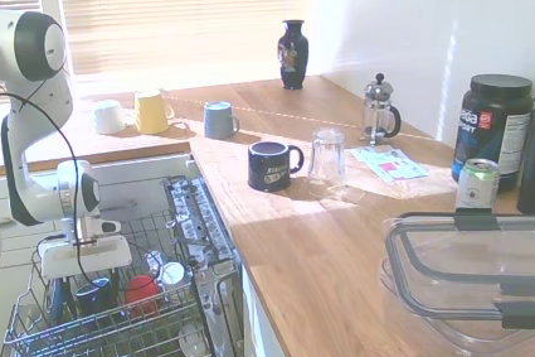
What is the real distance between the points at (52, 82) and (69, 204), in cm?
28.2
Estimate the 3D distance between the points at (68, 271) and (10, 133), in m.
0.363
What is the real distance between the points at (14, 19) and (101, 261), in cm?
59.9
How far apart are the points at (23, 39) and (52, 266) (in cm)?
58.0
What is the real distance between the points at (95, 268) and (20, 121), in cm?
39.7
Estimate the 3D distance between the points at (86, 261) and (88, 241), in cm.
4.5
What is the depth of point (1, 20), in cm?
71.4
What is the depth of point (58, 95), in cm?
87.1
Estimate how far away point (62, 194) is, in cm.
101.7
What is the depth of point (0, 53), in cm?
71.3
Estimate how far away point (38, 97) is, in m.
0.855
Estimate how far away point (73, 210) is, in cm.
103.0
